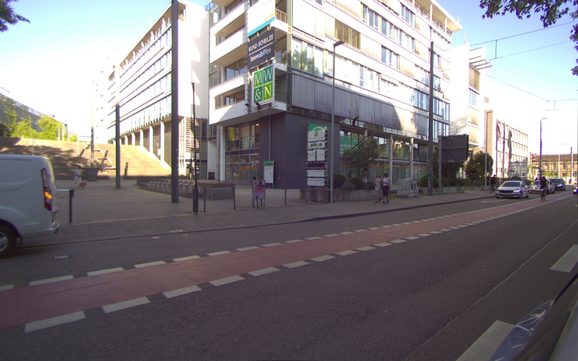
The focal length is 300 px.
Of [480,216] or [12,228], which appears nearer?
[12,228]

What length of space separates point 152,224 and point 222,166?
23208mm

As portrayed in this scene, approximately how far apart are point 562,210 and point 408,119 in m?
25.5

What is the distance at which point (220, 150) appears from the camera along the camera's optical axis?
32602 mm

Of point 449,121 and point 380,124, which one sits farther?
point 449,121

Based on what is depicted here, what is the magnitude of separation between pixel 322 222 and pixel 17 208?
332 inches

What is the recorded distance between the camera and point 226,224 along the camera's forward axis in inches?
405

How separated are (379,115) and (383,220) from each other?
24346mm

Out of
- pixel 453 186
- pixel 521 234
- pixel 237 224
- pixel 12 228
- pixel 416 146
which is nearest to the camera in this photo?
pixel 12 228

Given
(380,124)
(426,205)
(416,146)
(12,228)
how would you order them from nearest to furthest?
(12,228) → (426,205) → (380,124) → (416,146)

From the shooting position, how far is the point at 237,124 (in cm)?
3207

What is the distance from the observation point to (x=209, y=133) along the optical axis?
46.1 meters

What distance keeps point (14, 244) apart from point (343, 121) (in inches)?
1091

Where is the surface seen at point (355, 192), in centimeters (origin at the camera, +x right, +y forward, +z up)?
(429, 1831, -88)

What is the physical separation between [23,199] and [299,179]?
20.7 m

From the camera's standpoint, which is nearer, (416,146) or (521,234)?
(521,234)

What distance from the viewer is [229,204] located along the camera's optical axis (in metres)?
14.6

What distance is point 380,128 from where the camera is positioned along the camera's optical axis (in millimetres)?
34066

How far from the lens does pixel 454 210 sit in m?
14.4

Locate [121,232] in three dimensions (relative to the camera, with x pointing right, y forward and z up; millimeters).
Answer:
(-4605, 8399, -1505)

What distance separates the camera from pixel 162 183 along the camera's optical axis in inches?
870

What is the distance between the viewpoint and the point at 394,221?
36.0 ft

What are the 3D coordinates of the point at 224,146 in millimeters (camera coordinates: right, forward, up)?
(-6629, 32517, 3179)
